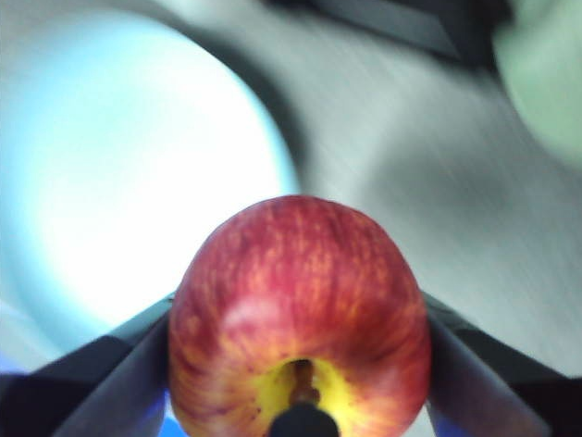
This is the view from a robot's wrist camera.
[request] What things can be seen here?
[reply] An apple, a pale blue plate, a blurry green object, a dark object and gripper fingers.
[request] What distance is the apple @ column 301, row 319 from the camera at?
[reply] 3.3 in
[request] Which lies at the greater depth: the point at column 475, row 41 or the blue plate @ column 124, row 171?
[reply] the blue plate @ column 124, row 171
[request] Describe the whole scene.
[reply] A red apple with a yellow patch around its stem is close to the camera, between the dark fingers of a gripper. Behind it, out of focus, a pale blue plate lies on a grey surface. A blurry green object and something dark are near the top right.
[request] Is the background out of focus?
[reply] Yes, it's blurry.
